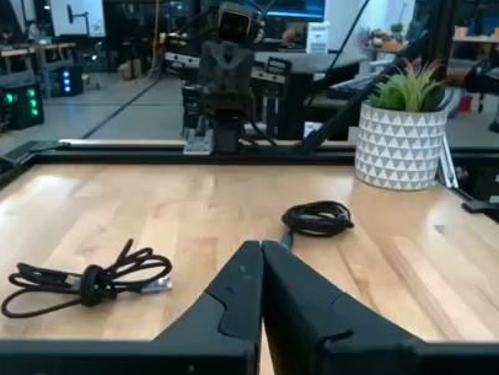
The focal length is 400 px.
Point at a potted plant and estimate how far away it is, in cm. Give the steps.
Position in the image: (403, 116)
Edges: (395, 188), (410, 63)
Apparent size = sqrt((410 - 395)**2 + (188 - 63)**2) = 126 px
Actual size ~ 20.3 cm
Distance = focal length * actual size / apparent size = 400 * 20.3 / 126 = 64.4 cm
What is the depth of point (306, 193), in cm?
63.7
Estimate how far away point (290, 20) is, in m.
1.517
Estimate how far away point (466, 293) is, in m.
0.394
